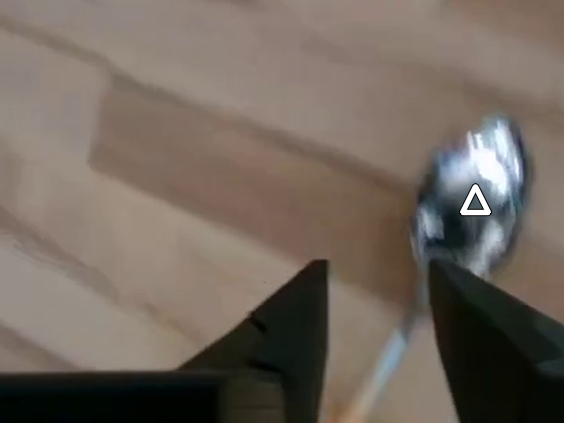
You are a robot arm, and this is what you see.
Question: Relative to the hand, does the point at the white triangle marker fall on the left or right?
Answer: right

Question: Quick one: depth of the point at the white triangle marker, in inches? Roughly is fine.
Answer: 6

